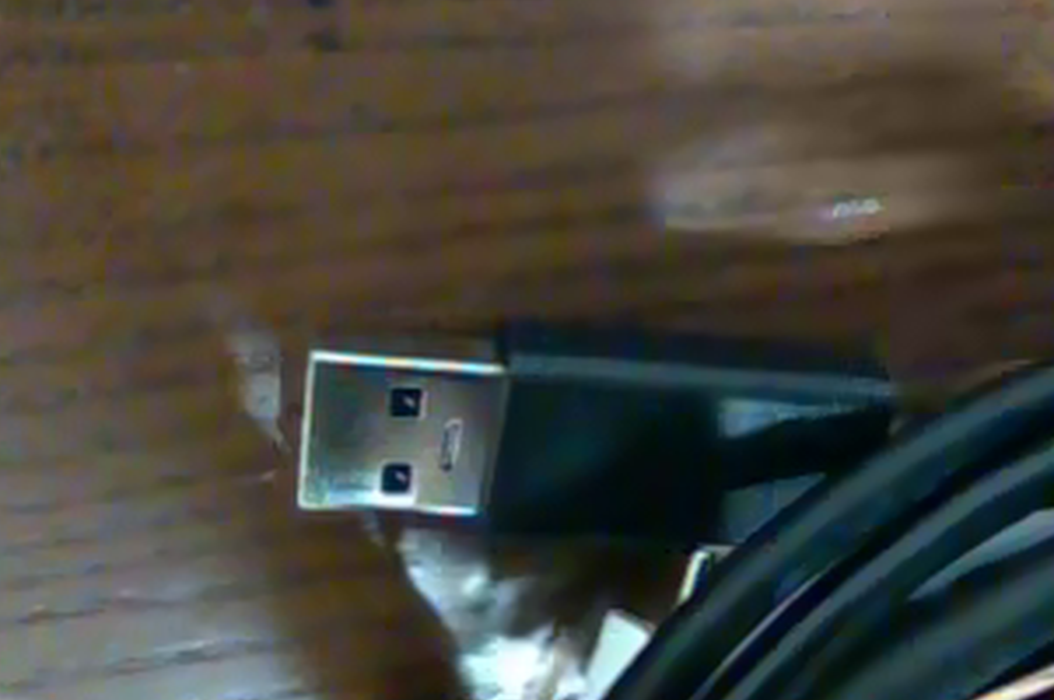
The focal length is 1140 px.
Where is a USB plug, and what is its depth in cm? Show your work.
Pixel: (558, 428)
Opposite edges: (307, 414), (866, 451)
Size in pixels = sqrt((866 - 307)**2 + (451 - 414)**2) = 560 px
Physical size ~ 3.9 cm
Distance from the camera = focal length * physical size / size in pixels = 1140 * 3.9 / 560 = 7.9 cm
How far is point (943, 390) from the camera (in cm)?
9.3
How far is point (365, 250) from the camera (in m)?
0.072
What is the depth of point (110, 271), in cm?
6.8
